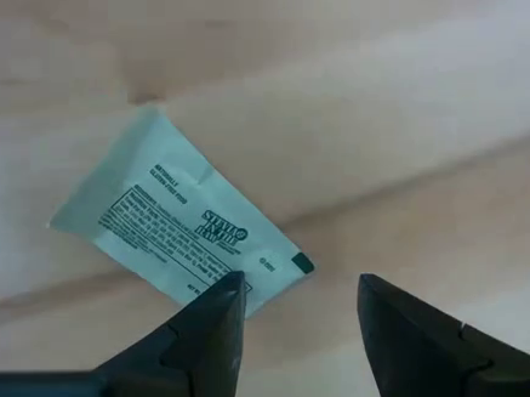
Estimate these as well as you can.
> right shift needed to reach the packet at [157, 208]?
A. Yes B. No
B. No
